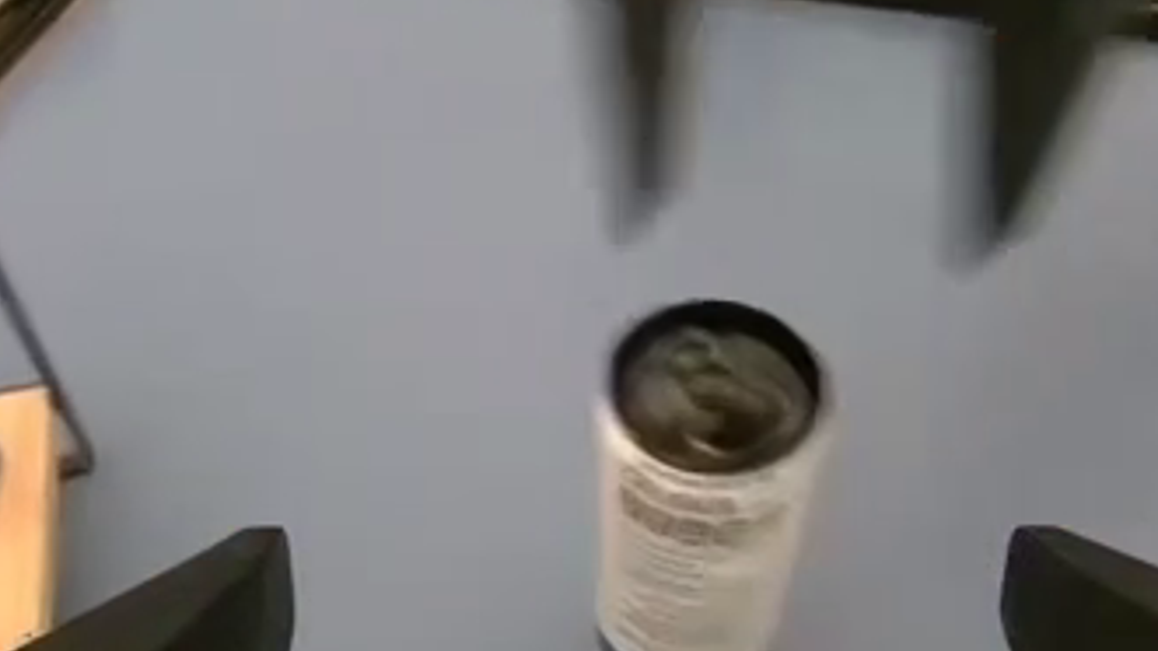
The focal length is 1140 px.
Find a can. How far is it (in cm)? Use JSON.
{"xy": [718, 393], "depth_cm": 27.6}
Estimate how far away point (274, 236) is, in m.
0.553
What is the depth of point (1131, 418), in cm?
48.9
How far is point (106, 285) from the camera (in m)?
0.532
